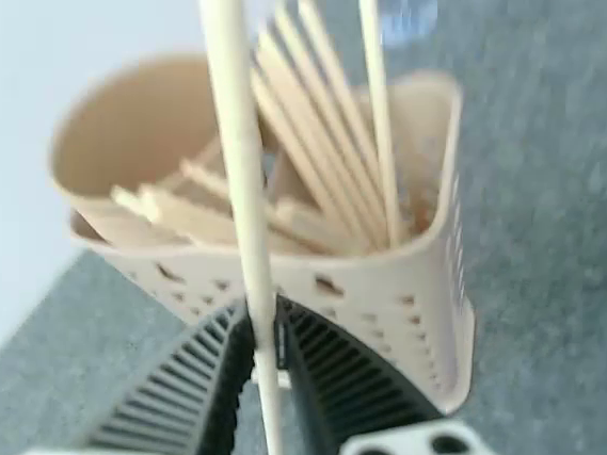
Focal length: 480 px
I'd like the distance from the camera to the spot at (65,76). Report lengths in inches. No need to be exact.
15

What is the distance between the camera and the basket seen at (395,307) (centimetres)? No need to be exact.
17

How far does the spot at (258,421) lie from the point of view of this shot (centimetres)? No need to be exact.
29

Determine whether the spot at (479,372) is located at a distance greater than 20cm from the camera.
yes

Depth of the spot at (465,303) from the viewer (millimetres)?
277

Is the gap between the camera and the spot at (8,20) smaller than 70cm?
yes

